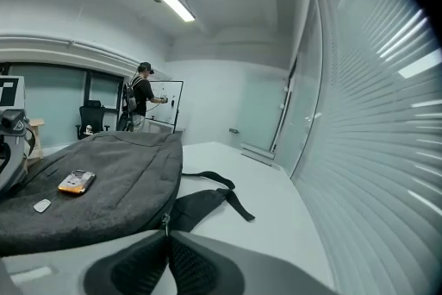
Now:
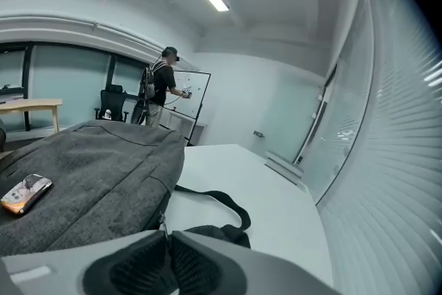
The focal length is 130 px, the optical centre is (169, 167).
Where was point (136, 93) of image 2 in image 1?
[114, 106]
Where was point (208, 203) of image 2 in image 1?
[203, 181]
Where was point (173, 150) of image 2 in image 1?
[175, 147]
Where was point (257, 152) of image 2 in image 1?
[233, 145]
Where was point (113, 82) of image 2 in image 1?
[90, 98]
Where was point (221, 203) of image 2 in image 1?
[211, 180]
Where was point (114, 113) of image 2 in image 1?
[94, 128]
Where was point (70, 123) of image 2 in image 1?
[53, 142]
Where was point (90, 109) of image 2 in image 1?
[70, 126]
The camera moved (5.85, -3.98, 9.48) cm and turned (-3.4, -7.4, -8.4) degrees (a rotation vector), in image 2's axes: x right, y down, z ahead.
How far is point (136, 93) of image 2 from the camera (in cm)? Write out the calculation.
In image 1: (114, 106)
Lens distortion: too large to triangulate
Estimated depth ≈ 309.6 cm
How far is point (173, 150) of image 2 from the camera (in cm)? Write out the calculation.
In image 1: (175, 147)
Lens distortion: small
Corrected for the turn = (175, 147) rotated by (3.4, 7.4, 8.4) degrees = (196, 141)
Shift in x = 196 - 173 = 23 px
Pixels from centre = 196 - 169 = 27 px
Depth = (focal length × move right - pixels from centre × move ahead) / shift = (130 × 5.85 - 27 × 9.48) / 23 = (760.5 - 255.96) / 23 = 504.54 / 23 = 21.9 cm
